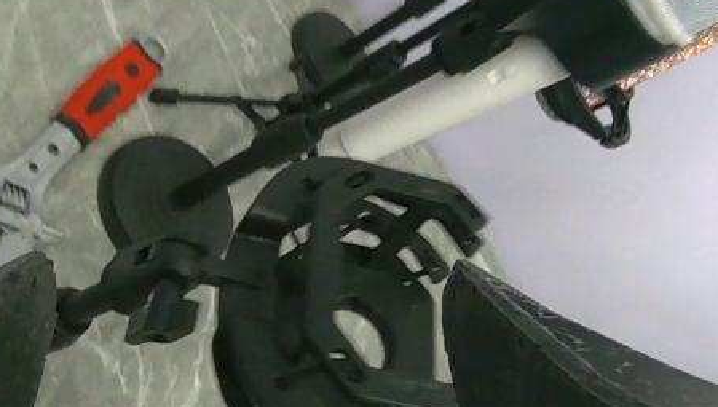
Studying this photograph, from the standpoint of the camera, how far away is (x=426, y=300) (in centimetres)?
26.5

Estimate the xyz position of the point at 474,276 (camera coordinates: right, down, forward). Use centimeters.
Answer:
(2.1, 1.4, 13.2)

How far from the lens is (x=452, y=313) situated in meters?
0.143

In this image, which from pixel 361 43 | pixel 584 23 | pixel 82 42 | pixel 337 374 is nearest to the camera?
pixel 337 374

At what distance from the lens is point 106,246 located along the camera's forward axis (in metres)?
0.443

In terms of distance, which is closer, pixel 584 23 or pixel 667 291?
pixel 584 23

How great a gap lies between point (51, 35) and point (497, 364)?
446mm

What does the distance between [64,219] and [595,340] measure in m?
0.392

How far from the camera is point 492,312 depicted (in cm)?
11.9

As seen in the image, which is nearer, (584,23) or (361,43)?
(584,23)

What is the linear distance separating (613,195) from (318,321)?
681mm

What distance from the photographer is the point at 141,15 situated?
0.537m

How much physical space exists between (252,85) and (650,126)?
0.424 m

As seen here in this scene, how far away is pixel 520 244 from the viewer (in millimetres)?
882

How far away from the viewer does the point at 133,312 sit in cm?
22.0

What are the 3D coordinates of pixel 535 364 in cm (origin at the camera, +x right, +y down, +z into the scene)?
(2.4, 2.3, 10.1)

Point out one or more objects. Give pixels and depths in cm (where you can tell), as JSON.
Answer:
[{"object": "mount", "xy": [342, 310]}, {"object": "wrench", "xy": [56, 162], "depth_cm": 42.2}]

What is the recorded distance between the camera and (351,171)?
225 millimetres
